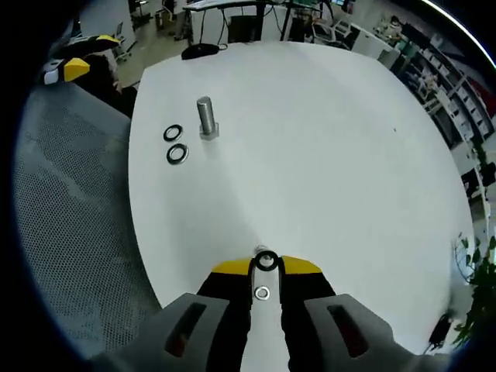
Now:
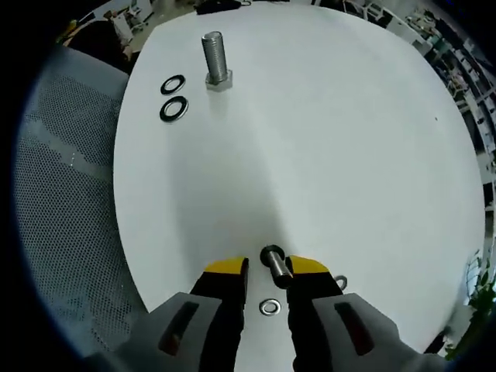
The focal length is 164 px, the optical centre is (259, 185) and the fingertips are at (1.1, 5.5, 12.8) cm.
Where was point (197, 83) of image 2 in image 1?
[192, 133]
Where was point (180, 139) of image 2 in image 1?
[185, 178]
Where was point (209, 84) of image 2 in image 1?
[202, 134]
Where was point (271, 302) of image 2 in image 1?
[263, 289]
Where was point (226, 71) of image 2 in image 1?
[214, 124]
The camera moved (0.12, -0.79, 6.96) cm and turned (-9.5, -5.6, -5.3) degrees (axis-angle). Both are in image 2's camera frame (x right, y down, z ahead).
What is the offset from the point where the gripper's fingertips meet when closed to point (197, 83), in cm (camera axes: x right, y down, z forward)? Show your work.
In image 1: (192, 133)
Lens distortion: too large to triangulate
Estimated depth ~ 16.4 cm
Right of the camera ~ -7.8 cm
Down from the camera ~ -12.7 cm
From the fingertips = (right, down, depth) - fingertips = (-7.8, -12.7, 16.4) - (1.1, 5.5, 12.8) = (-8.9, -18.2, 3.6) cm
Between the fingers? no
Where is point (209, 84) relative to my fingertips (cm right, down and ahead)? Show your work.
In image 1: (202, 134)
Lens distortion: too large to triangulate
Estimated depth ~ 15.4 cm
Right of the camera ~ -5.7 cm
Down from the camera ~ -11.4 cm
From the fingertips = (right, down, depth) - fingertips = (-5.7, -11.4, 15.4) - (1.1, 5.5, 12.8) = (-6.8, -16.9, 2.6) cm
Between the fingers? no
